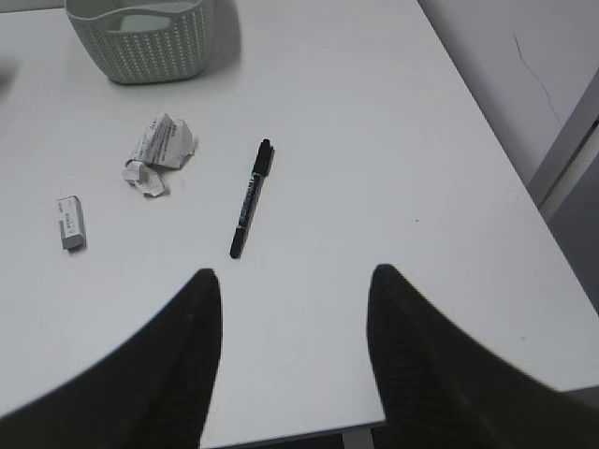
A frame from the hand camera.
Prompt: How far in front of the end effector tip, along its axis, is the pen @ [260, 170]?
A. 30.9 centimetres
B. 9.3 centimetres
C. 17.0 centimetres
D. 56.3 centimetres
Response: A

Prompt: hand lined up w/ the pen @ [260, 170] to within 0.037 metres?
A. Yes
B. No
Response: B

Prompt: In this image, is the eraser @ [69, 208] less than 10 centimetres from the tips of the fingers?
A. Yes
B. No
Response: B

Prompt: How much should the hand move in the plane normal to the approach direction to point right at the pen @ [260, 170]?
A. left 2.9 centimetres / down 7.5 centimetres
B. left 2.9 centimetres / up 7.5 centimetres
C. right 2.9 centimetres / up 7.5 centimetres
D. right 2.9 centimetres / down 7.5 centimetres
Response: A

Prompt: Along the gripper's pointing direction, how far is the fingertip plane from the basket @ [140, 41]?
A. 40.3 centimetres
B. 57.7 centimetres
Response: A

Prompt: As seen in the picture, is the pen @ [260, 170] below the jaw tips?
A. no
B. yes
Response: A

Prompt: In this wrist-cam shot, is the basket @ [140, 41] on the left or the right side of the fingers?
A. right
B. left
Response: B

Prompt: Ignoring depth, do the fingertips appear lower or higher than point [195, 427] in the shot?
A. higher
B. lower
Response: A

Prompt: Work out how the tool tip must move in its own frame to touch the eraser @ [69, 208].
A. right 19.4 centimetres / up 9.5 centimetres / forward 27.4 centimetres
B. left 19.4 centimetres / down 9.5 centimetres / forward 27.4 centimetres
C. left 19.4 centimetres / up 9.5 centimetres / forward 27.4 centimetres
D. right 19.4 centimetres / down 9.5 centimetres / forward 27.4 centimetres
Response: B

